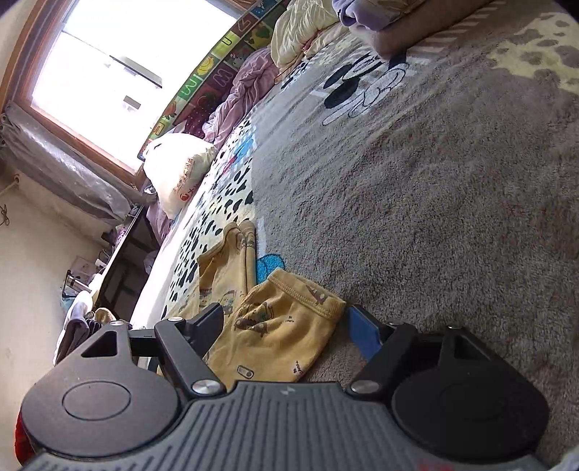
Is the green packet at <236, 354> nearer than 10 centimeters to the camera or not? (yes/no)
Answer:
No green packet in view, so I can't say.
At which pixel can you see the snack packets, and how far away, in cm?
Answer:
The camera can't see the snack packets from here.
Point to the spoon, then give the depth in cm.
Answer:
I can't find the spoon in this picture.
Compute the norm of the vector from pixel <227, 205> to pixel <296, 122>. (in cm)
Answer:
Approximately 18.7 centimeters.
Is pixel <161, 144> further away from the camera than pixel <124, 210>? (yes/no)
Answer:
no
